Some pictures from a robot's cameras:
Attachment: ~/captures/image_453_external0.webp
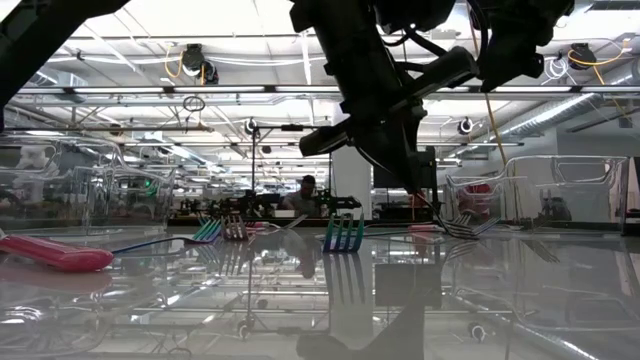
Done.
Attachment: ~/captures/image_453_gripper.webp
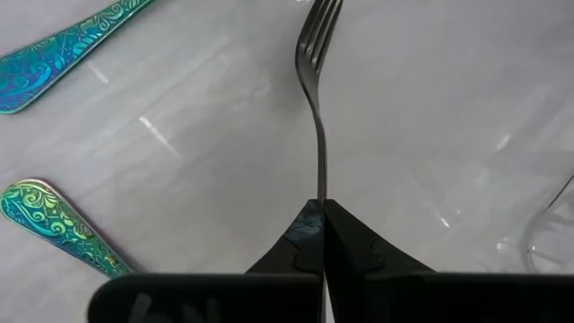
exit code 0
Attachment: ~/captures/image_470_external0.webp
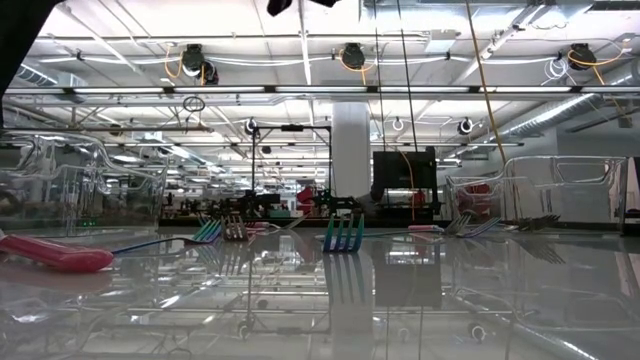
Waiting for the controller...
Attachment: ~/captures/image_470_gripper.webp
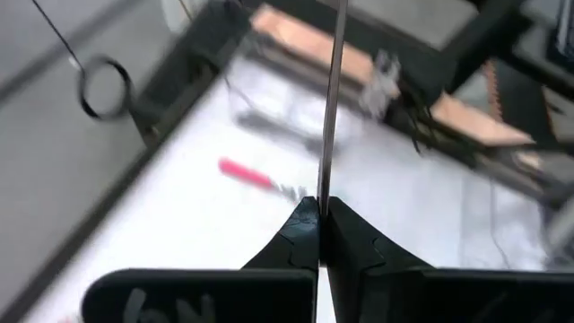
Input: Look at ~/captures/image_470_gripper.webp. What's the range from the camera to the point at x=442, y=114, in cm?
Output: The scene depth at the point at x=442, y=114 is 66.8 cm.
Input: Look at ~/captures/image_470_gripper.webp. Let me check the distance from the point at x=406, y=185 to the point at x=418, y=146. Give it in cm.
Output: From the point at x=406, y=185 to the point at x=418, y=146 it is 10.3 cm.
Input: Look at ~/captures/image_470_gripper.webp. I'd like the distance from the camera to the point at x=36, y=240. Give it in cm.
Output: The distance from the camera to the point at x=36, y=240 is 112.3 cm.
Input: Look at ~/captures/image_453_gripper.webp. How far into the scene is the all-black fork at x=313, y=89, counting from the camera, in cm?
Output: The all-black fork at x=313, y=89 is at a depth of 15.0 cm.
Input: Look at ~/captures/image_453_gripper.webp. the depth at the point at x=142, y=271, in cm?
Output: From where the picture was taken, the point at x=142, y=271 is about 14.0 cm away.
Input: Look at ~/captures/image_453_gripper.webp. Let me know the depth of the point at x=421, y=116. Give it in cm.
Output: The camera sees the point at x=421, y=116 at a depth of 17.4 cm.
